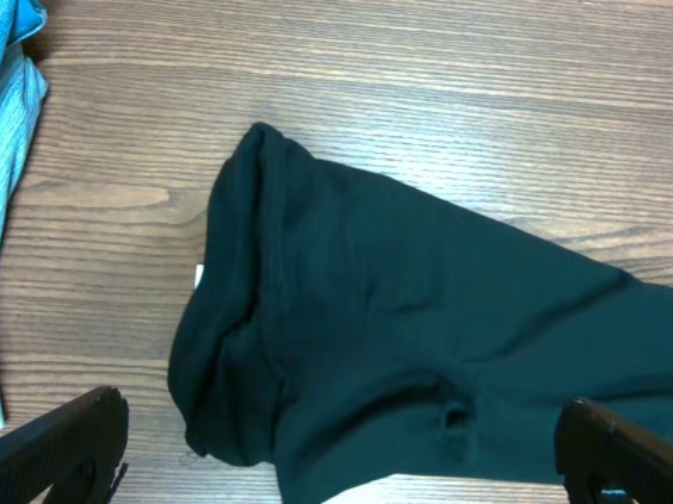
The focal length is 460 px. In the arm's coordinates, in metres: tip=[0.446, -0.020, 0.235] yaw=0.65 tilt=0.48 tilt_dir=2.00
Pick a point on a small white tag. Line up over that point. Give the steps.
Small white tag: pixel (199, 275)
Spot straight below the gripper: (307, 303)
Offset right in the picture ≈ -0.076 m
Offset up in the picture ≈ 0.019 m
Picture right, in the arm's axes = (cos(yaw), sin(yaw)) = (cos(0.65), sin(0.65)) = (0.796, 0.605)
Picture up, in the arm's axes = (-sin(yaw), cos(yaw)) = (-0.605, 0.796)
Move = offset right × picture right + offset up × picture up = -0.076 × (0.796, 0.605) + 0.019 × (-0.605, 0.796) = (-0.072, -0.031) m
Goal = tip + move = (0.446, -0.020) + (-0.072, -0.031) = (0.374, -0.051) m
Length of the move = √((-0.072)² + (-0.031)²) = 0.078 m
Lined up before the move (within 0.02 m)? 0.078 ≥ 0.02, so no
